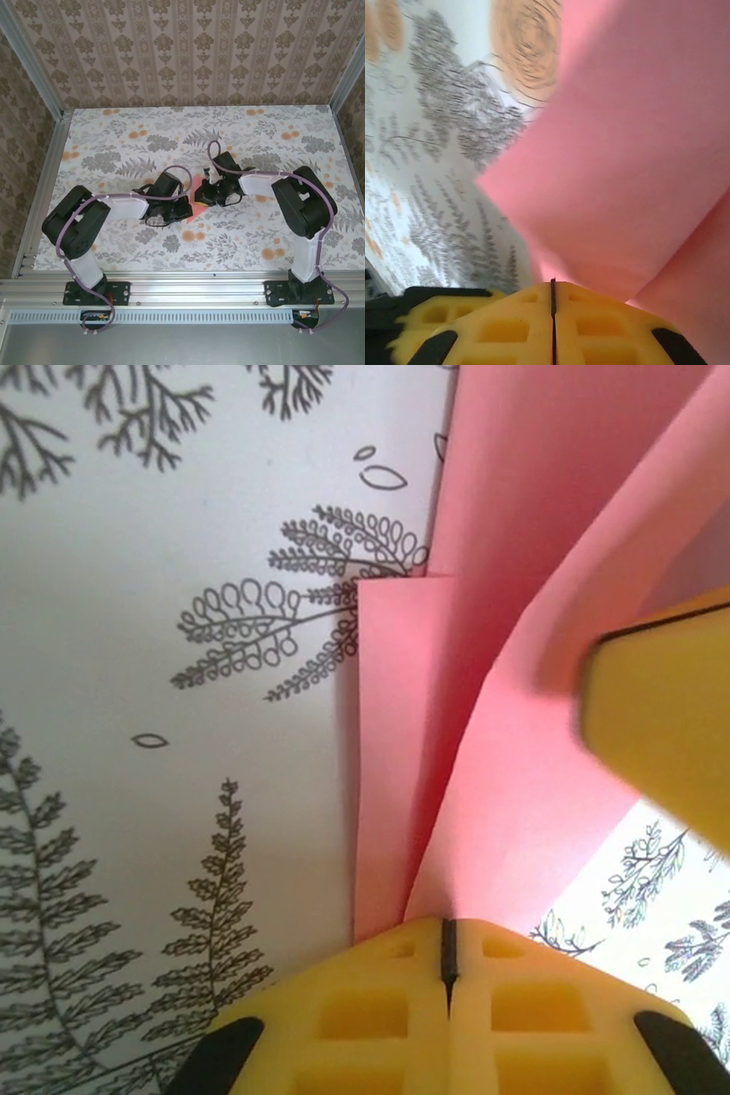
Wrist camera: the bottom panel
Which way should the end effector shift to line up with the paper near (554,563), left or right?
Right
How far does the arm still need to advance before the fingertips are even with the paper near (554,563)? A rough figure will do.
2 centimetres
